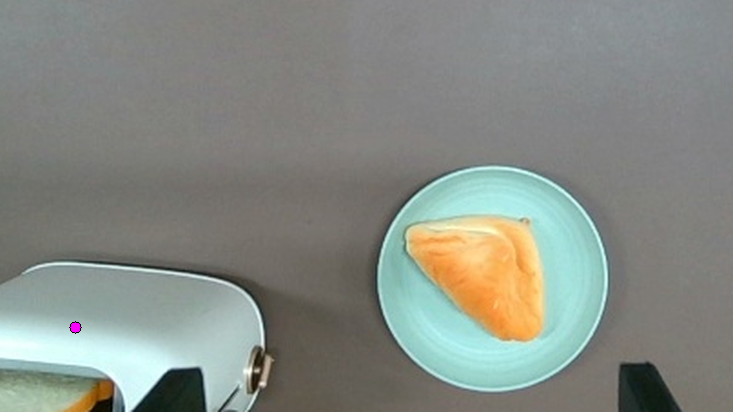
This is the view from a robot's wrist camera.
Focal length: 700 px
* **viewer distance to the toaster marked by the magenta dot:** 49.0 cm
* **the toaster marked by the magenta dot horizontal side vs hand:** Left
